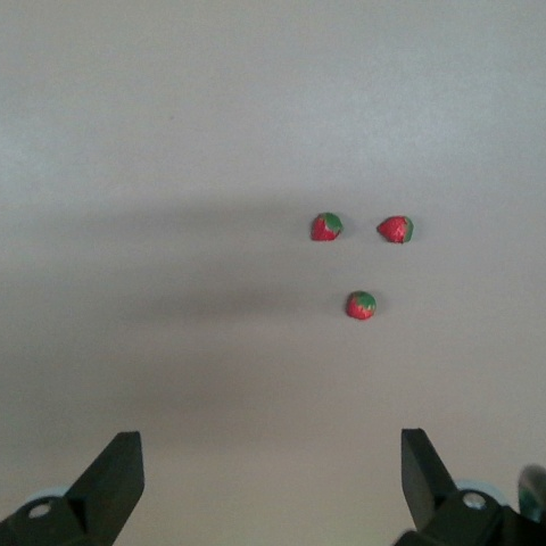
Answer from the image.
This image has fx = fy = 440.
Check the wrist cam and decide if the hand goes up or down to aim at the green-capped strawberry seen at <325, 226>. Answer: up
Is the green-capped strawberry seen at <325, 226> further left than the gripper is? Answer: no
Given the gripper's current pointing direction, how far ahead of the fingertips is the green-capped strawberry seen at <325, 226>, in mm? No need to be exact. Just the number. Answer: 332
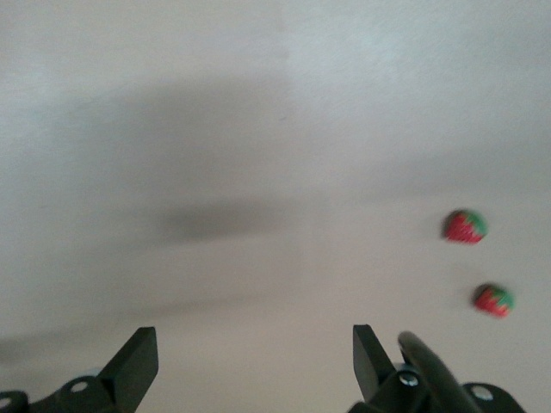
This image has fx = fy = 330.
Check the wrist cam and decide if the hand goes up or down to aim at the green-capped strawberry seen at <466, 225>. Answer: up
Is the green-capped strawberry seen at <466, 225> further left than the gripper is? Answer: no
Given the gripper's current pointing direction, how far ahead of the fingertips is the green-capped strawberry seen at <466, 225>, in mm? No need to be exact. Just the number. Answer: 163
